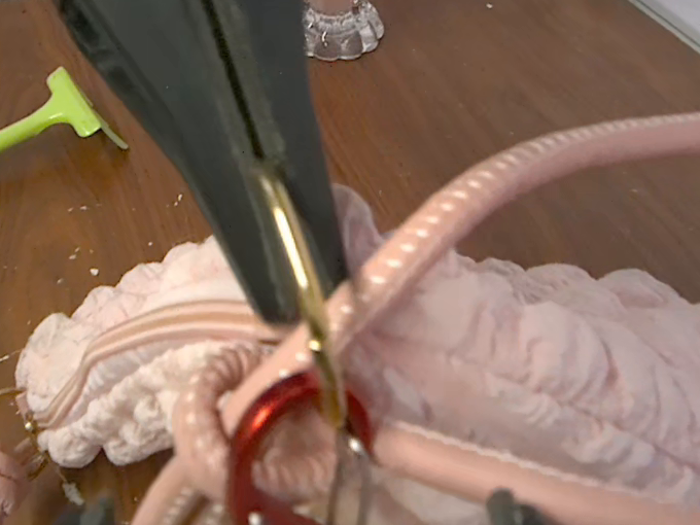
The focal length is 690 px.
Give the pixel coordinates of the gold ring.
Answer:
(290, 235)

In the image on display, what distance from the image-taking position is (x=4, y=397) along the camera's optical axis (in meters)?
0.368

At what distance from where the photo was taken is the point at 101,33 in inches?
4.26

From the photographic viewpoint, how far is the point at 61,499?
34.2 centimetres

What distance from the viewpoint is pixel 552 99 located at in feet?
1.994

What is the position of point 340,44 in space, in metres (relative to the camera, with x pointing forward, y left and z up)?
(0.604, 0.009, 0.183)

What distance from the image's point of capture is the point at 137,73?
0.112 m

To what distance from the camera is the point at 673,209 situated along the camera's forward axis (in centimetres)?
54.3

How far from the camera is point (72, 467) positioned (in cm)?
34.3

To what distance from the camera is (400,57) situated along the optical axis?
2.056 ft
